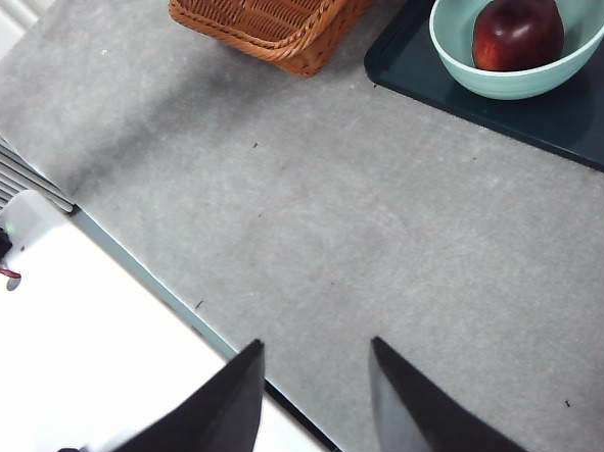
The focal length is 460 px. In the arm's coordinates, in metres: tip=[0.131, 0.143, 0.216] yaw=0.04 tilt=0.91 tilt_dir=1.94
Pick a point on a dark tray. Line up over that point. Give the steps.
Dark tray: at (579, 121)
Spot straight below the gripper: (436, 428)
Error right in the image ≈ 0.123 m
Error up in the image ≈ 0.200 m
Image right, in the arm's axes = (cos(yaw), sin(yaw)) = (cos(0.04), sin(0.04)) = (0.999, 0.040)
Image up, in the arm's axes = (-sin(yaw), cos(yaw)) = (-0.040, 0.999)
Move = error right × image right + error up × image up = 0.123 × (0.999, 0.040) + 0.200 × (-0.040, 0.999) = (0.115, 0.205) m
New position = tip + move = (0.131, 0.143) + (0.115, 0.205) = (0.246, 0.348) m
Length of the move = √(0.115² + 0.205²) = 0.235 m
Lined up to begin with (within 0.02 m)? 0.235 ≥ 0.02, so no
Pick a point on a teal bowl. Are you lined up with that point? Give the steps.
Teal bowl: at (587, 19)
Spot straight below the gripper: (436, 428)
Error right in the image ≈ 0.141 m
Error up in the image ≈ 0.264 m
Image right, in the arm's axes = (cos(yaw), sin(yaw)) = (cos(0.04), sin(0.04)) = (0.999, 0.040)
Image up, in the arm's axes = (-sin(yaw), cos(yaw)) = (-0.040, 0.999)
Move = error right × image right + error up × image up = 0.141 × (0.999, 0.040) + 0.264 × (-0.040, 0.999) = (0.130, 0.269) m
New position = tip + move = (0.131, 0.143) + (0.130, 0.269) = (0.261, 0.412) m
Length of the move = √(0.130² + 0.269²) = 0.299 m
Lined up (within 0.02 m)? 0.299 ≥ 0.02, so no
